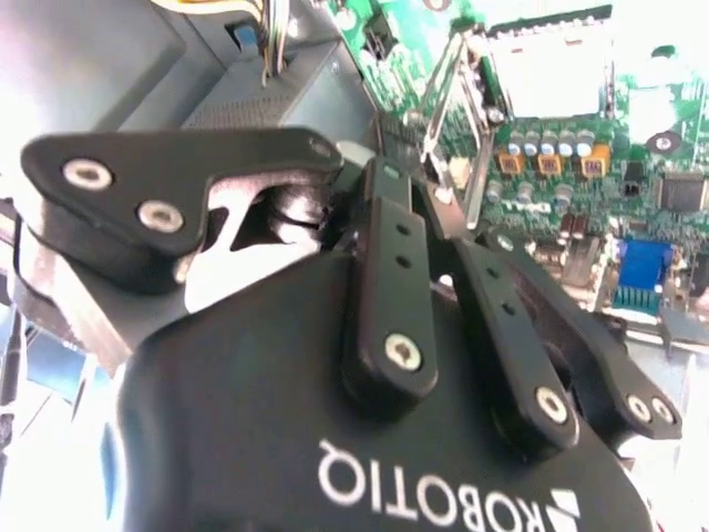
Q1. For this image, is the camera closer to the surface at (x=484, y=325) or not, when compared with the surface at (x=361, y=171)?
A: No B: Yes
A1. B

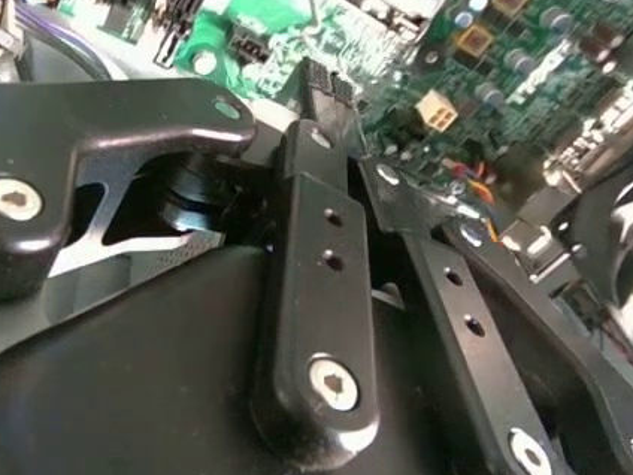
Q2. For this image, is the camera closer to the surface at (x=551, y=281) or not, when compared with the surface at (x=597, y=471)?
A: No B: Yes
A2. A

